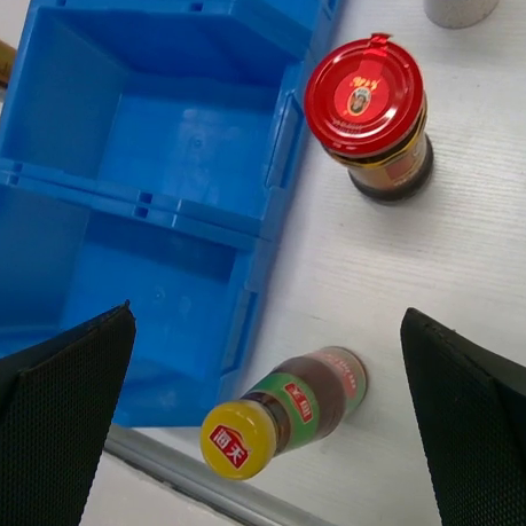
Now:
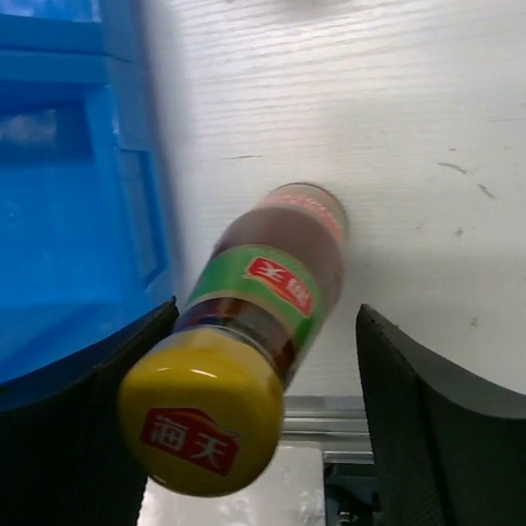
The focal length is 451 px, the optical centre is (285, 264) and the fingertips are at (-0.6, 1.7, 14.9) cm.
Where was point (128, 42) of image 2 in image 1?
[273, 228]
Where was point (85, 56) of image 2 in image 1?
[248, 236]
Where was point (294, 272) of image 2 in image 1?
[307, 398]
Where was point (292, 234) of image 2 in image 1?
[318, 378]
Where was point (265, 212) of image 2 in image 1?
[309, 360]
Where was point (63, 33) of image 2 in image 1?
[245, 222]
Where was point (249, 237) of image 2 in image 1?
[292, 372]
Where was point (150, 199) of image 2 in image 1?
[247, 322]
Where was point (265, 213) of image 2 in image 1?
[308, 360]
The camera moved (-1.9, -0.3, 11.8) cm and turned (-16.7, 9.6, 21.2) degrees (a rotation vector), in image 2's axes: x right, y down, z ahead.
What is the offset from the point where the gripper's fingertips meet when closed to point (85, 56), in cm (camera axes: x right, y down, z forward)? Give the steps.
Same point in image 1: (248, 236)
Lens distortion: small
Corrected for the turn = (248, 236) rotated by (16.7, -9.6, -21.2) degrees = (133, 129)
Shift in y = 129 − 56 = 73 px
Pixels from centre = 129 − 264 = -135 px
Depth = (focal length × move down − pixels from centre × move ahead) ÷ shift = (451 × (-0.3) − (-135) × 11.8) ÷ 73 = (-135.3 − (-1593)) ÷ 73 = 1457.7 ÷ 73 = 20.0 cm
Right of the camera ≈ -9.0 cm
Down from the camera ≈ -9.4 cm
Offset = (right, down, depth) − fingertips = (-9.0, -9.4, 20.0) − (-0.6, 1.7, 14.9) = (-8.4, -11.1, 5.1) cm
Between the fingers? no
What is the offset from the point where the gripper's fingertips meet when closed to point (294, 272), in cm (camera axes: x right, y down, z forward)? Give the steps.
Same point in image 1: (307, 398)
Lens distortion: small
Corrected for the turn = (307, 398) rotated by (16.7, -9.6, -21.2) degrees = (255, 263)
Shift in x = 255 − 294 = -39 px
Pixels from centre = 255 − 285 = -30 px
Depth = (focal length × move right − pixels from centre × move ahead) ÷ shift = (451 × (-1.9) − (-30) × 11.8) ÷ (-39) = (-856.9 − (-354)) ÷ (-39) = -502.9 ÷ (-39) = 12.9 cm
Right of the camera = (x − centre x) × depth ÷ focal length = (294 − 285) × 12.9 ÷ 451 = 0.3 cm
Down from the camera = (y − centre y) × depth ÷ focal length = (272 − 264) × 12.9 ÷ 451 = 0.2 cm
Offset = (right, down, depth) − fingertips = (0.3, 0.2, 12.9) − (-0.6, 1.7, 14.9) = (0.9, -1.5, -2.0) cm
Between the fingers? no
